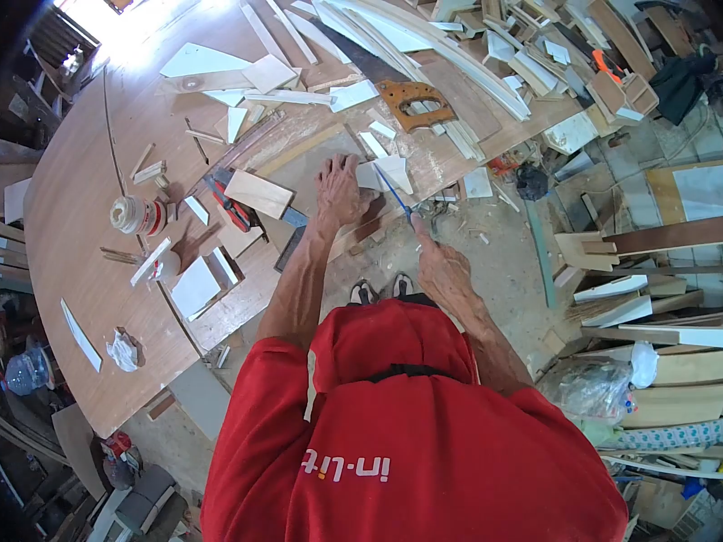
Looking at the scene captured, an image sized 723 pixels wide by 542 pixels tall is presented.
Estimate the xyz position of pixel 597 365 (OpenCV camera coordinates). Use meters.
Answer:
(1.351, 0.540, 1.098)

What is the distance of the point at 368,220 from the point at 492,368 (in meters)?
0.340

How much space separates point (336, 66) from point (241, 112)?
9.37 inches

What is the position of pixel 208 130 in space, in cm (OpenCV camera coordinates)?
(-35.6, -32.5, 51.1)

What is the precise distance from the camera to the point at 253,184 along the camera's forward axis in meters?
0.495

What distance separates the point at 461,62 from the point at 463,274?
523mm

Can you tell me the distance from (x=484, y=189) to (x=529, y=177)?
307 mm

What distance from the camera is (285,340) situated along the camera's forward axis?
32.3 centimetres

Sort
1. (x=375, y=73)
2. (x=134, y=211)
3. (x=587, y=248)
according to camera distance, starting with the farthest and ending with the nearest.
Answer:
(x=587, y=248) → (x=375, y=73) → (x=134, y=211)

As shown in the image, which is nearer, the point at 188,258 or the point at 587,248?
the point at 188,258

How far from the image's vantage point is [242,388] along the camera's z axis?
26.3 centimetres

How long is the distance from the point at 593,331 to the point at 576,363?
0.258m

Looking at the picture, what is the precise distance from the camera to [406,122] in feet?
1.645

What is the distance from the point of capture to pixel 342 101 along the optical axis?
0.511 meters

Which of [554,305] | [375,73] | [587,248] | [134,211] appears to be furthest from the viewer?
[554,305]

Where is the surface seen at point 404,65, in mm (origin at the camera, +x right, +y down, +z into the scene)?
(88, -458, 488)

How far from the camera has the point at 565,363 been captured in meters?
1.283

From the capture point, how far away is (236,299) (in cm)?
53.4

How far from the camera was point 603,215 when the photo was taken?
1.148 meters

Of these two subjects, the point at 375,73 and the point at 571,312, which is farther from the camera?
the point at 571,312

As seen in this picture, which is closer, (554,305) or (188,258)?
(188,258)

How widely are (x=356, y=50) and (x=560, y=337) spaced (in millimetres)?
1778

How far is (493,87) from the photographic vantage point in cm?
49.5
